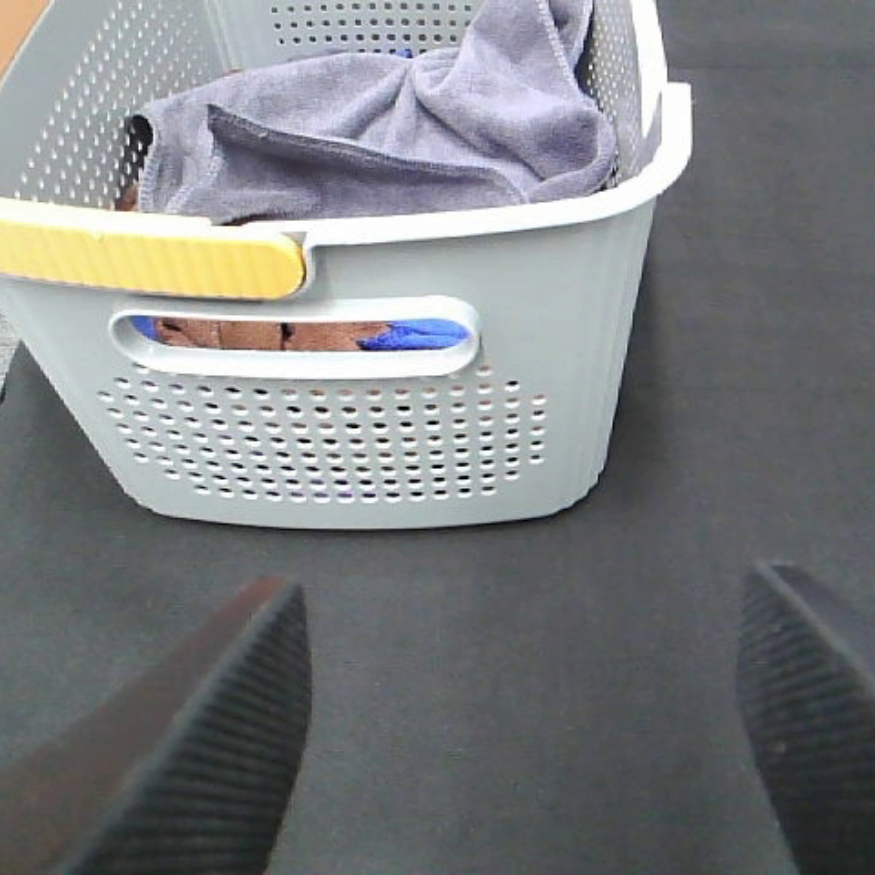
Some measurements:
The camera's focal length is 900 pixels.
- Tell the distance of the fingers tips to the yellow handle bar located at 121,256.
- 20.1 centimeters
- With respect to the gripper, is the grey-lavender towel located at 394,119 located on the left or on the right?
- left
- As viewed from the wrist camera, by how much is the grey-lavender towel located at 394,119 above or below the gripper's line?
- 3.9 centimeters up
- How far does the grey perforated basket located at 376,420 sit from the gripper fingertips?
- 22.6 centimeters
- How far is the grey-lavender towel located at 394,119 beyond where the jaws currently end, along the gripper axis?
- 42.4 centimeters
